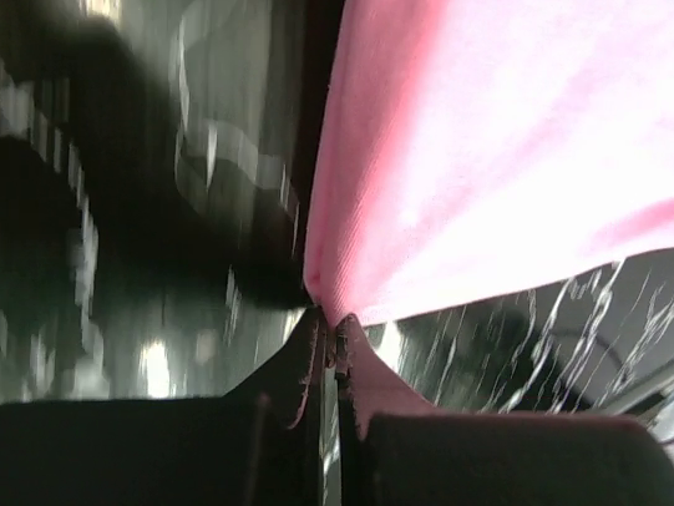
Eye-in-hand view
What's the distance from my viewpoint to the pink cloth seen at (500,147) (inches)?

roughly 5.5 in

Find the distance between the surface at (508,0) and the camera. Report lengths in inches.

roughly 4.6 in

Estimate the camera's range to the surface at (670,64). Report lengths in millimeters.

roughly 173 mm

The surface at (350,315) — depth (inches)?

roughly 5.6 in

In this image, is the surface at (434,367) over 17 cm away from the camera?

yes

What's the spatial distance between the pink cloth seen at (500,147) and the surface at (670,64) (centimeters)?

roughly 8.8 cm

